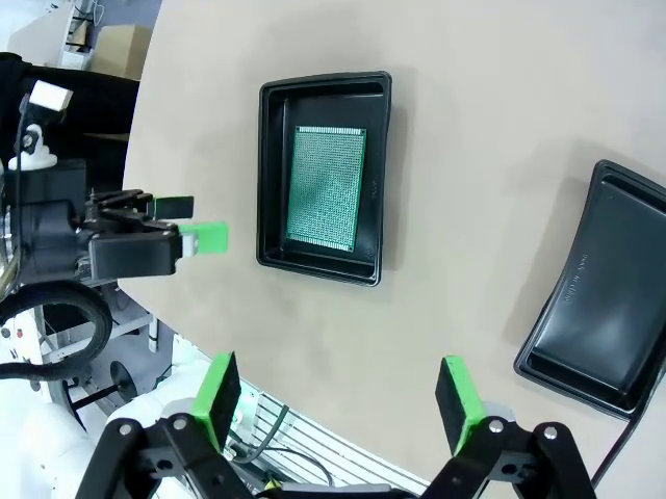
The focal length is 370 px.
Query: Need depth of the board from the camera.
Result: The camera is 36.5 cm from the board.
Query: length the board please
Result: close to 12.1 cm
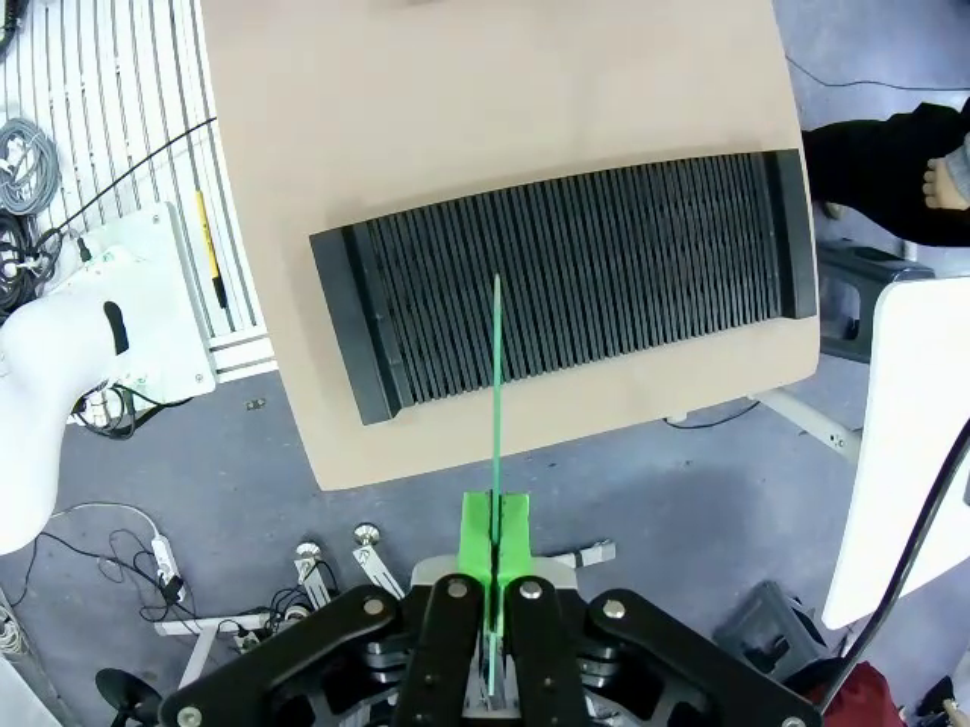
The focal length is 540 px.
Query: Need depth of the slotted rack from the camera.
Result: The camera is 50.0 cm from the slotted rack.
